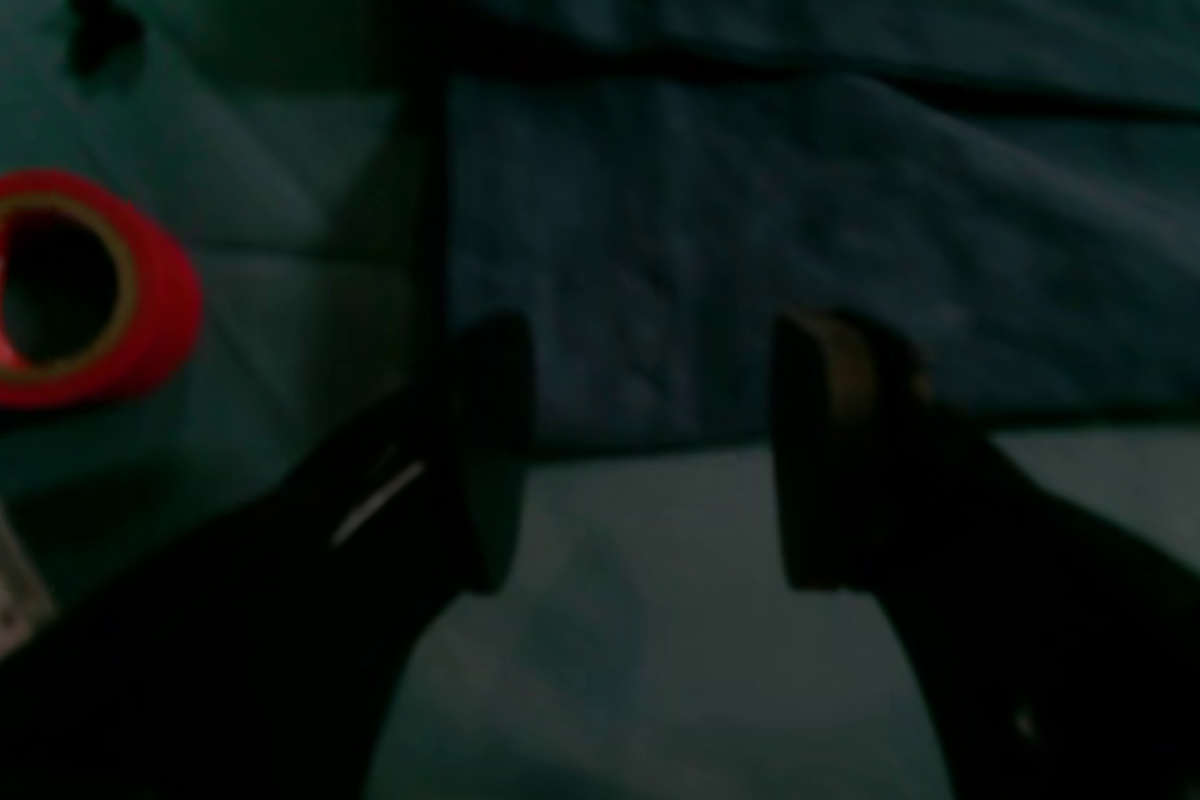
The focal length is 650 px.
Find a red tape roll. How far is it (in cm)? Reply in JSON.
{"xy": [33, 199], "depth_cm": 12.6}
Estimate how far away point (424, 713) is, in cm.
14.8
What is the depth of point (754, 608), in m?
0.165
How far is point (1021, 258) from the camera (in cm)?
18.2
